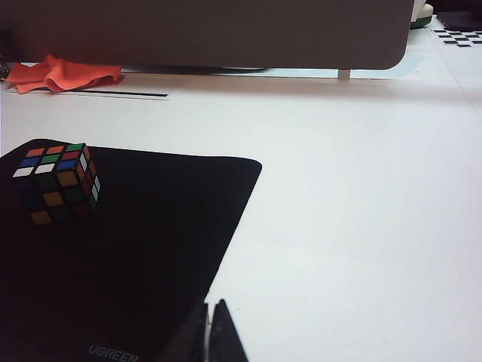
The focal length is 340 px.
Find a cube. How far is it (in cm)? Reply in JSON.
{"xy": [56, 179], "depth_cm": 32.4}
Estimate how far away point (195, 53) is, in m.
0.723
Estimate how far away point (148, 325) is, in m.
0.244
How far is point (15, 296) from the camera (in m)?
0.273
